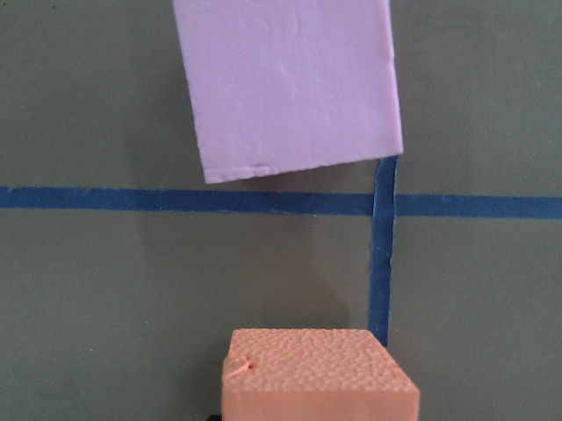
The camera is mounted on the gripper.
Query: What's the range from the camera to pixel <352, 291>? In centimeters, please. Just the number.
Result: 18.6
Query: how far pixel <248, 85> from pixel <436, 232>
In centimeters, please. Just the number.
Result: 11.2
Query: Give me the range from the camera to pixel <39, 155>. In centimeters, please. Just the number.
Result: 17.9
